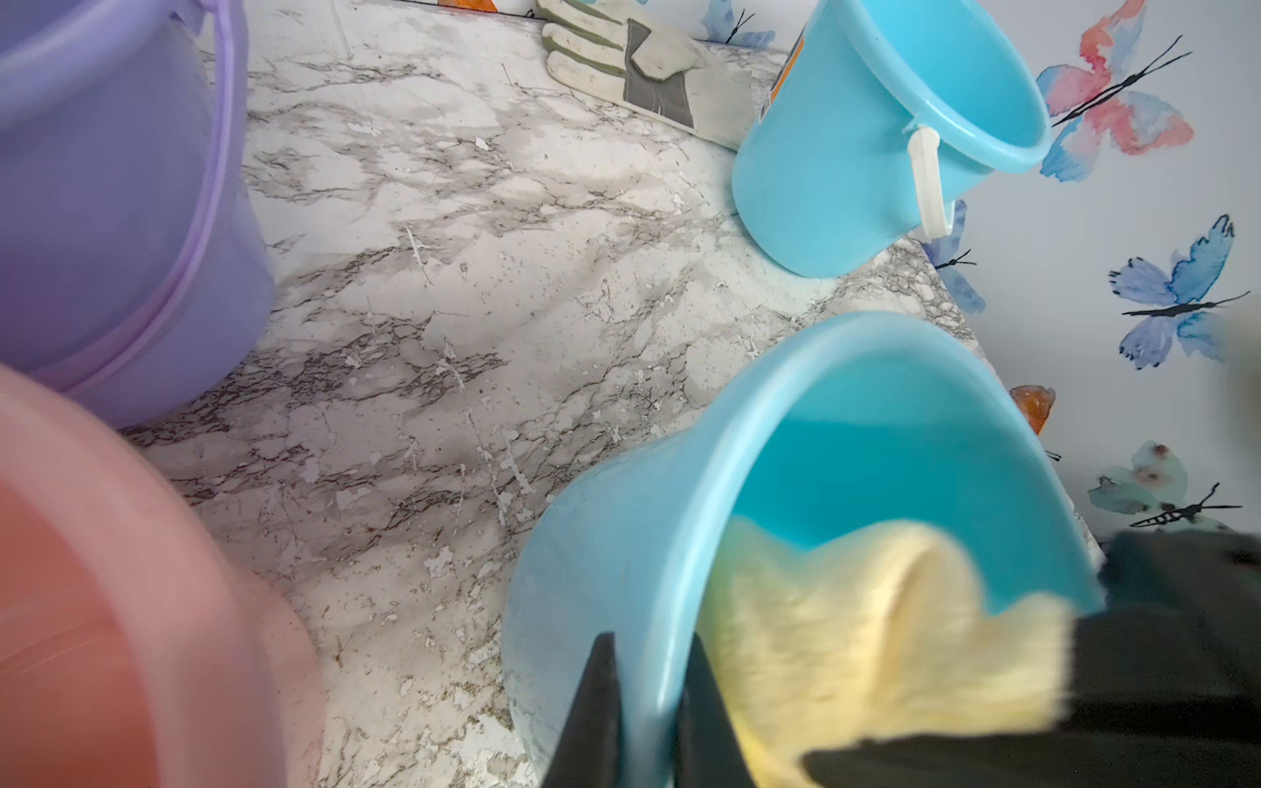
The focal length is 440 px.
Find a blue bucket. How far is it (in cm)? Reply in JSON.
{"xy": [904, 77], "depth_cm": 27.0}
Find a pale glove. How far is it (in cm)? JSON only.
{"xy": [619, 56], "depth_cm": 46.5}
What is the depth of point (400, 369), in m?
0.282
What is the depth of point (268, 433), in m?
0.244
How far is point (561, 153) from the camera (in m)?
0.399
